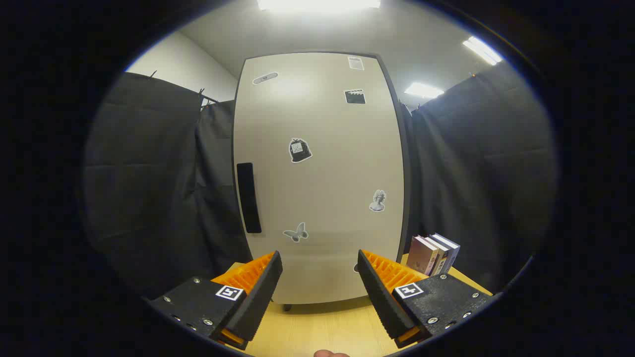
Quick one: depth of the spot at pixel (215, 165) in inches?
~37.8 inches
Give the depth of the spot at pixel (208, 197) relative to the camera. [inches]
~36.4 inches
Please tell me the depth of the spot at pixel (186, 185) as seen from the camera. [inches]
~32.5 inches
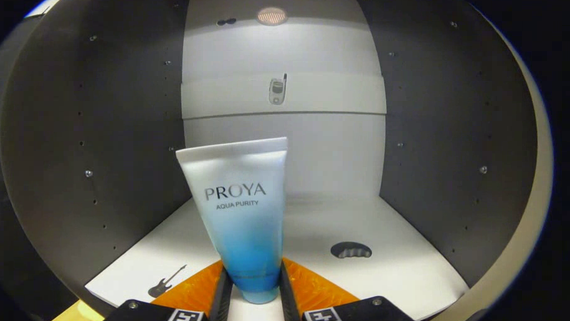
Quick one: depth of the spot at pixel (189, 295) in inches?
~3.0 inches
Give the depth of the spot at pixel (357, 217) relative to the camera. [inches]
~10.4 inches
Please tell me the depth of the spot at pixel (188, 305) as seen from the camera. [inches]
~2.6 inches
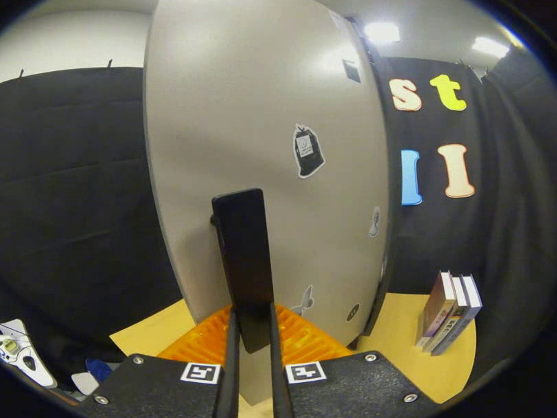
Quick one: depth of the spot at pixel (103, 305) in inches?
~31.8 inches
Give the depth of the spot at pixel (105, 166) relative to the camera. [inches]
~32.4 inches
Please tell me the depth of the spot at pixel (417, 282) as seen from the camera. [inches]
~37.7 inches
